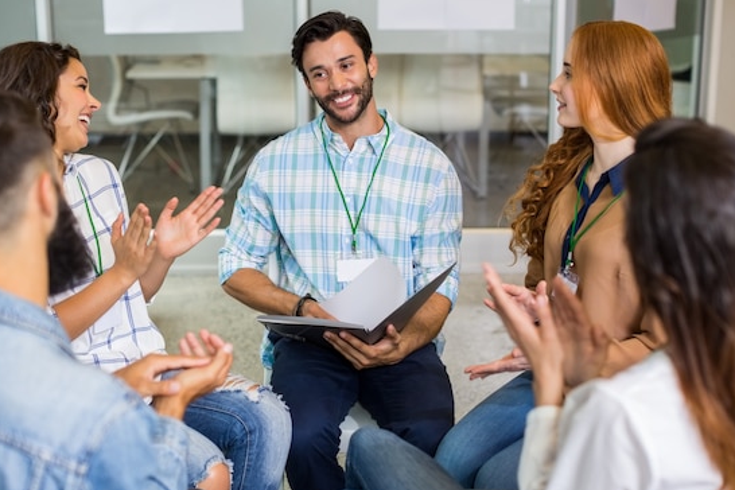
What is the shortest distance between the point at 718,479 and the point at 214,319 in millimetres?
3376

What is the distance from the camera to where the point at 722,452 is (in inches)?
48.5

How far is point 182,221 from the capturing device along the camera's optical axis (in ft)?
6.96

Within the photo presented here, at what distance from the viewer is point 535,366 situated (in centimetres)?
144

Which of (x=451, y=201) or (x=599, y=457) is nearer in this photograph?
(x=599, y=457)

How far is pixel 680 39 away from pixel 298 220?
3.37 m

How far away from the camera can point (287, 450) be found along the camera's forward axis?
2.16 meters

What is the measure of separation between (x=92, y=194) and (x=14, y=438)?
121 centimetres

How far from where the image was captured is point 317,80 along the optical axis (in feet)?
9.04

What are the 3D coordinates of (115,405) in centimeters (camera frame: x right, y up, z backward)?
(-31, -20, -117)

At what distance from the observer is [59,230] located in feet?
4.44

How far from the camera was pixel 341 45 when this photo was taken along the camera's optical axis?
2762mm

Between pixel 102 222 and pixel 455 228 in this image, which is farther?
pixel 455 228

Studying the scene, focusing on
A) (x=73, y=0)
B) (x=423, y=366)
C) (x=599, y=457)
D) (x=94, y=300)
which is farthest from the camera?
(x=73, y=0)

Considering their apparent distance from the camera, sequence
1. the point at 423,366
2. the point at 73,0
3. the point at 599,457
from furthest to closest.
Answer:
the point at 73,0, the point at 423,366, the point at 599,457

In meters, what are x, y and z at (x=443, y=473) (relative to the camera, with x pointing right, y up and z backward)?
(0.14, -0.42, -1.74)

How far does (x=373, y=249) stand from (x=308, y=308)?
1.01 ft

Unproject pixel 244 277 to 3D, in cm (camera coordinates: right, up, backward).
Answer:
(-35, -9, -269)

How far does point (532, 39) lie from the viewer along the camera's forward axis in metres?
4.94

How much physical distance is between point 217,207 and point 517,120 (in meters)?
3.32

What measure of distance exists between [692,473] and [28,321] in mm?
867

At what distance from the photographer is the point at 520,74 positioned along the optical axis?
507 cm

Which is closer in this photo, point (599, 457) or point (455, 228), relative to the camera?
point (599, 457)
